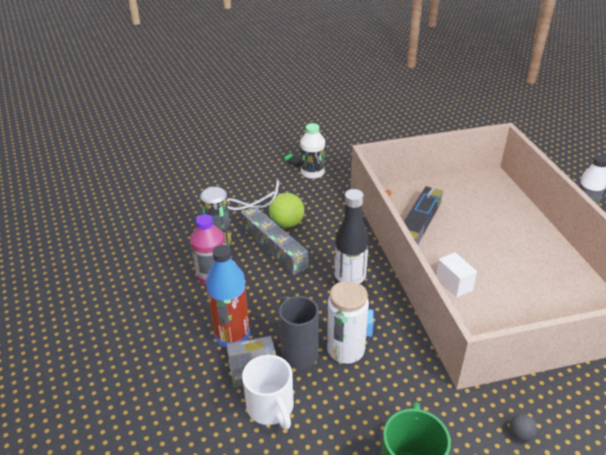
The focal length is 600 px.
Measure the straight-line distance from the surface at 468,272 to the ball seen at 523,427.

1.1 feet or so.

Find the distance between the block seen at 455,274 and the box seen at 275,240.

That's roughly 1.2 feet.

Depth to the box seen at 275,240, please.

The camera is 4.1 feet from the box seen at 275,240.

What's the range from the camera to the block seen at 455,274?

3.8 feet from the camera.

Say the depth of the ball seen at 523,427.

Close to 3.0 feet.

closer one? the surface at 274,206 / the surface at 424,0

The surface at 274,206 sits closer.

